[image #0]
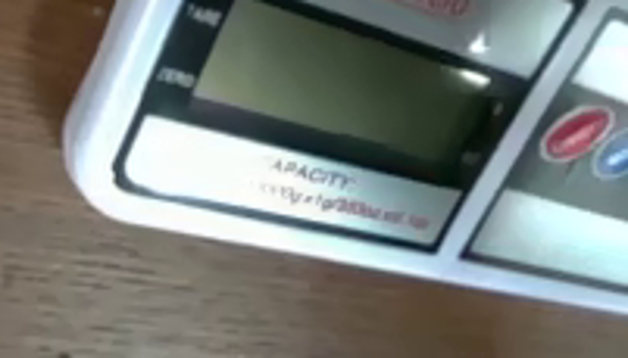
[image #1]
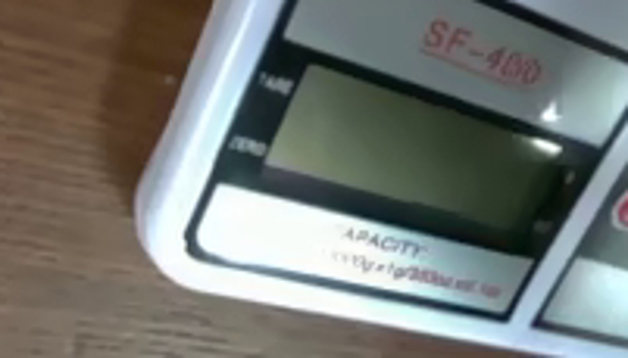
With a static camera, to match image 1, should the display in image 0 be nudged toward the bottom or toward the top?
Toward the bottom.
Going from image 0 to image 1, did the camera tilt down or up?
Up.
